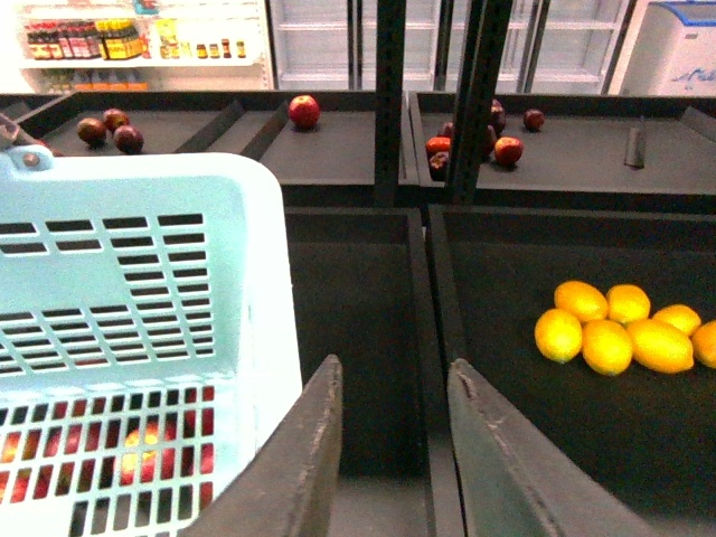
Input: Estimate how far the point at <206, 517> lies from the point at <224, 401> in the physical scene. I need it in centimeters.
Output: Straight line: 32.8cm.
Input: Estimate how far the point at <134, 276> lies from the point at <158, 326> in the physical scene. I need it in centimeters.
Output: Straight line: 5.0cm.
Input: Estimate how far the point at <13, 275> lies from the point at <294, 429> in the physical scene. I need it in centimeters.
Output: Straight line: 28.3cm.
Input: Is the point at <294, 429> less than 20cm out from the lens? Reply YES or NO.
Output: YES.
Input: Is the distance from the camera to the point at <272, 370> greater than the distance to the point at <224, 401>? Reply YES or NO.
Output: NO.
